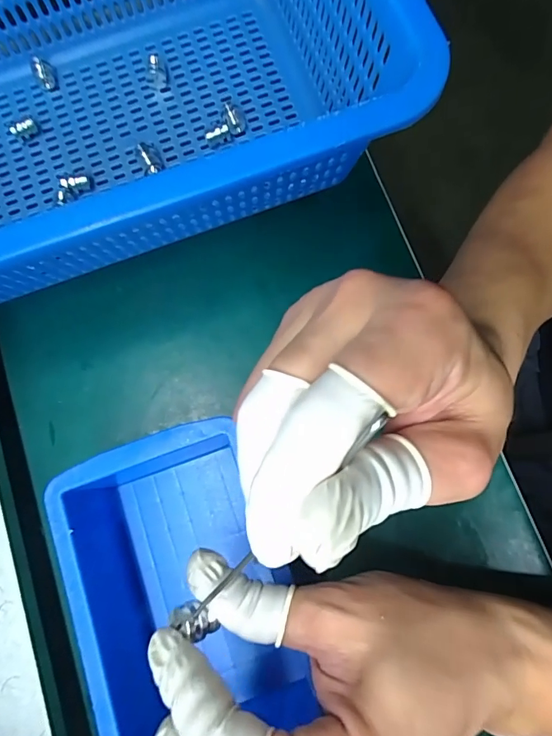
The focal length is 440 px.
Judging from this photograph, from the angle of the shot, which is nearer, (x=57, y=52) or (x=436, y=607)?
(x=436, y=607)

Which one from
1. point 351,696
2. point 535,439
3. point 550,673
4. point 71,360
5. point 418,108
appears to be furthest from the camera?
point 535,439

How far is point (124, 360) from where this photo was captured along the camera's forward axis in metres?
0.269

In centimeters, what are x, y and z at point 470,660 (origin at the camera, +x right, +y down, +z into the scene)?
(6.4, 9.6, 14.3)

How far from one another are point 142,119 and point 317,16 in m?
0.128

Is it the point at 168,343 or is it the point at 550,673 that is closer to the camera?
the point at 550,673

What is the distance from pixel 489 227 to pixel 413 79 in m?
0.082

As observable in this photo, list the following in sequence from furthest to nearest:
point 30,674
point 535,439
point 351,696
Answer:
1. point 535,439
2. point 30,674
3. point 351,696

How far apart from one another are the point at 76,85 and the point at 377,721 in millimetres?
386

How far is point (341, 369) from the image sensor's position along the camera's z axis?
104mm

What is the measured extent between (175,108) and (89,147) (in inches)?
2.55

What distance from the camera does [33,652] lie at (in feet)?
0.702

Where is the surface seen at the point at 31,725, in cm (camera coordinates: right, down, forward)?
(-11.6, 17.0, 20.6)

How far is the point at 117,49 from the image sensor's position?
0.305 metres

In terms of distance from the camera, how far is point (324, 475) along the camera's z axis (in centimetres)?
10.1

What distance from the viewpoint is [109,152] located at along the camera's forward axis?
0.293 meters

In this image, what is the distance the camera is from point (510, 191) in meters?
0.243

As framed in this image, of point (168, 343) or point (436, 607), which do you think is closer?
point (436, 607)

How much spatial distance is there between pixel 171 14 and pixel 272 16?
71 mm

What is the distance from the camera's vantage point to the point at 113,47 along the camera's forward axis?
1.000 feet

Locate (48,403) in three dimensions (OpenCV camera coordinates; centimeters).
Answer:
(-13.8, 2.1, 26.4)

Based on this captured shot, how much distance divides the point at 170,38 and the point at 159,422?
268 mm

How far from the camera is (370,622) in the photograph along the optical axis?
0.482ft
